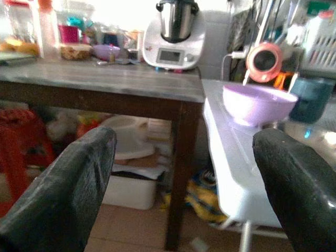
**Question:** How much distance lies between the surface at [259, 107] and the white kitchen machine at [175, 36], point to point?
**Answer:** approx. 0.723 m

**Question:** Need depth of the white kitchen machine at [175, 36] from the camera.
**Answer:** approx. 0.981 m

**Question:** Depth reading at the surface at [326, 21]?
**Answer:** approx. 0.797 m

